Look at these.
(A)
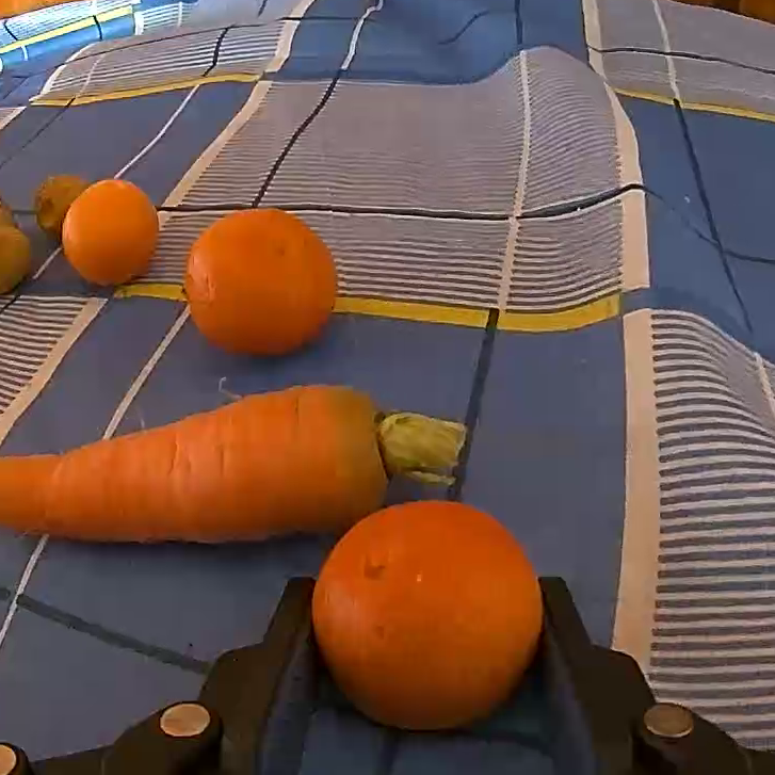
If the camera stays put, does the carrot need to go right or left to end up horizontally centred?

right

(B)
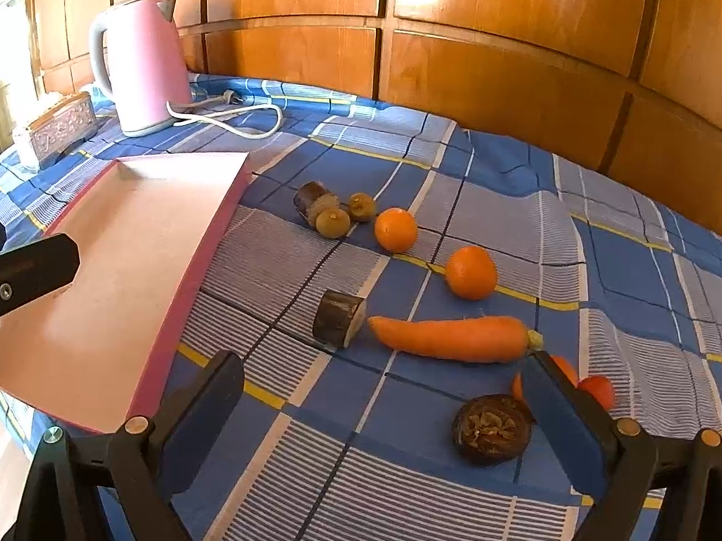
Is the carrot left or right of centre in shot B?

right

